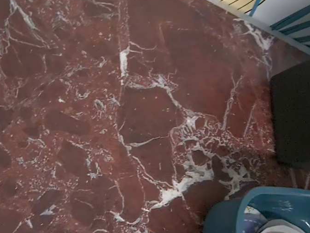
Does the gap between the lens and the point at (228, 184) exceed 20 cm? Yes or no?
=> Yes.
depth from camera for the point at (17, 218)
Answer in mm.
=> 275 mm.
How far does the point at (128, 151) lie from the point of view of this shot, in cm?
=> 36.7 cm.
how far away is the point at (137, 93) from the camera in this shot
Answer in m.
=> 0.399 m.
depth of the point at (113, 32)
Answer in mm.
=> 401 mm.
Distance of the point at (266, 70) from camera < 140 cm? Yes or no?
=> Yes.
